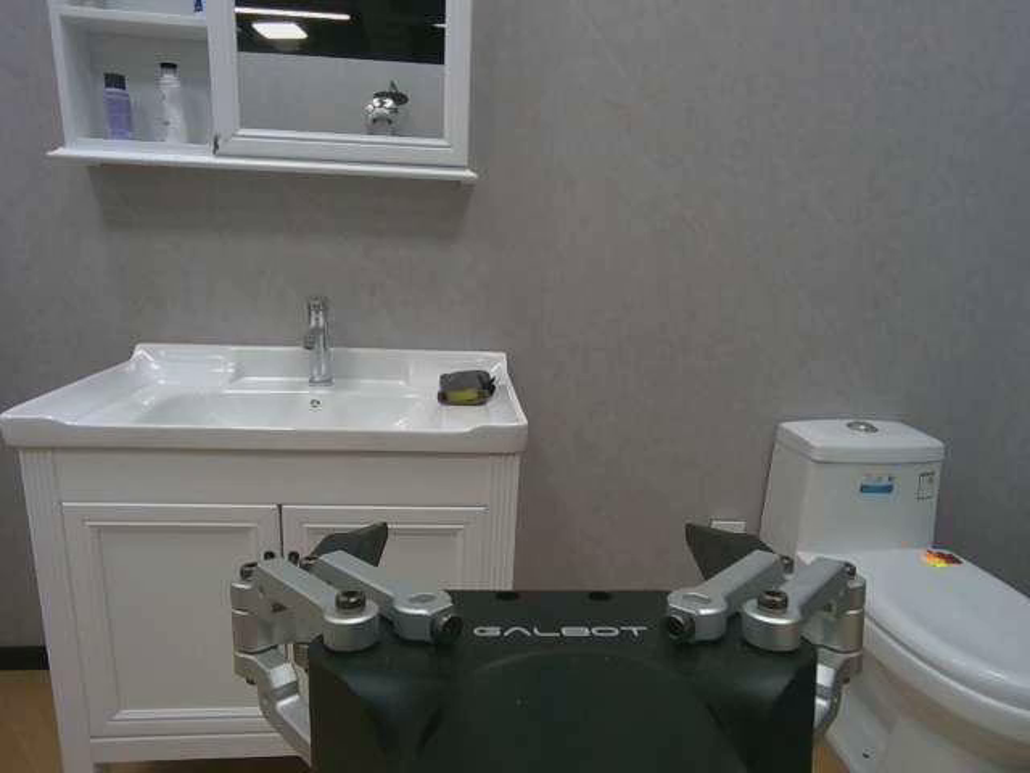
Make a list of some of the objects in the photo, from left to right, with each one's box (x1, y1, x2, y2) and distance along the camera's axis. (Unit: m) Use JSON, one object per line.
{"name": "white bathroom vanity", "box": [0, 345, 528, 773], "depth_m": 0.974}
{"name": "white mirror cabinet", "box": [48, 0, 476, 182], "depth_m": 1.216}
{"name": "purple bottle", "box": [103, 72, 135, 140], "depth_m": 1.187}
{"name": "white bottle", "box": [158, 61, 188, 143], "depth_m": 1.209}
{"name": "silver faucet", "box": [303, 296, 333, 386], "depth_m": 1.315}
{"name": "white toilet", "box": [761, 420, 1030, 773], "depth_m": 1.053}

